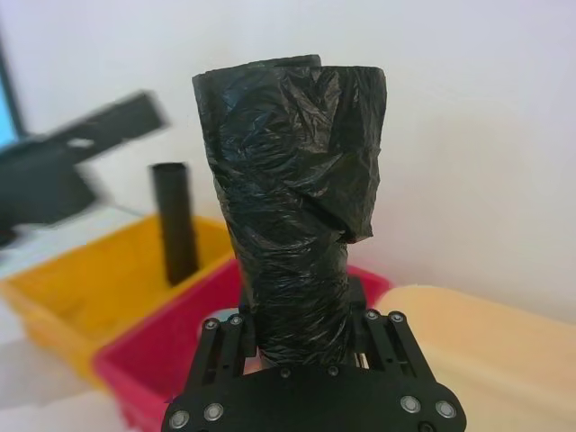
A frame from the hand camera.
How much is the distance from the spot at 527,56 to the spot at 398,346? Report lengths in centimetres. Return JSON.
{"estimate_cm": 28.7}

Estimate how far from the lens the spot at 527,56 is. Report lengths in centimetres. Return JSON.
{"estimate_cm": 29.2}

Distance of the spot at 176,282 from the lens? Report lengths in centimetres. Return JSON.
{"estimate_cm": 45.1}

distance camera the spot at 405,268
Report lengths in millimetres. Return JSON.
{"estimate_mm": 426}

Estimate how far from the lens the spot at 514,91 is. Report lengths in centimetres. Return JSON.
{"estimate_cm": 30.7}

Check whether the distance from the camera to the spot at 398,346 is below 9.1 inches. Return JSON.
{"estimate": true}

